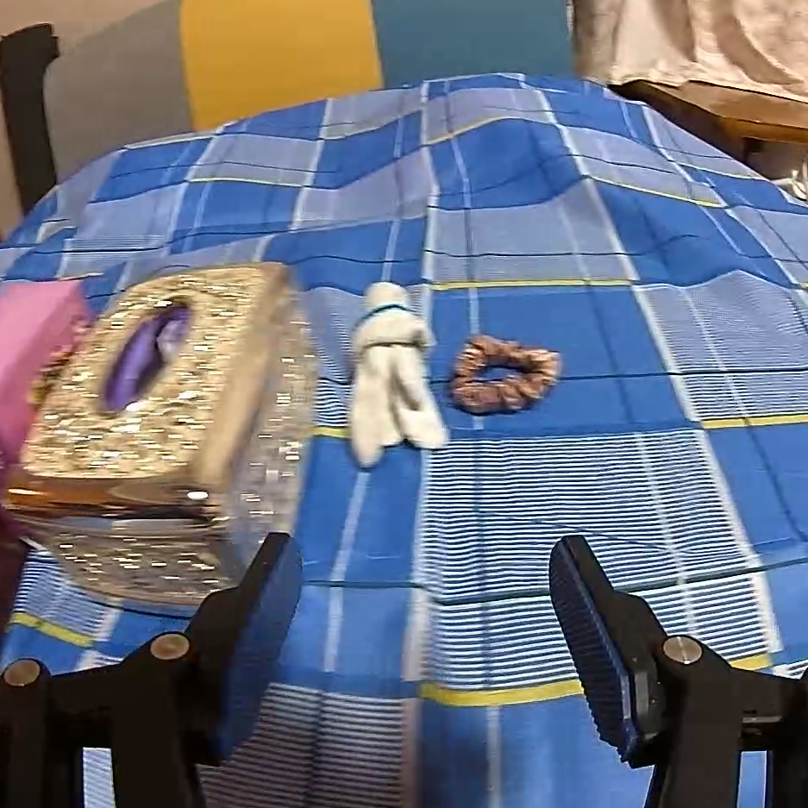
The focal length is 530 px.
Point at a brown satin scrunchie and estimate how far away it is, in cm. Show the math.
Pixel: (535, 365)
Endpoints: (454, 369), (549, 389)
Span in pixels = √((549 − 454)² + (389 − 369)²) = 97 px
Physical span ≈ 5.9 cm
Depth = focal length × physical span / span in pixels = 530 × 5.9 / 97 = 32.2 cm
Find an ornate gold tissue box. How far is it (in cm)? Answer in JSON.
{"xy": [161, 459], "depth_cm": 17.9}
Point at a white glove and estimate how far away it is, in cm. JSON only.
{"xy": [391, 400], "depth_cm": 30.5}
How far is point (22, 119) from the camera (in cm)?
87.0
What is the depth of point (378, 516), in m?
0.268
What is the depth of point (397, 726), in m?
0.188
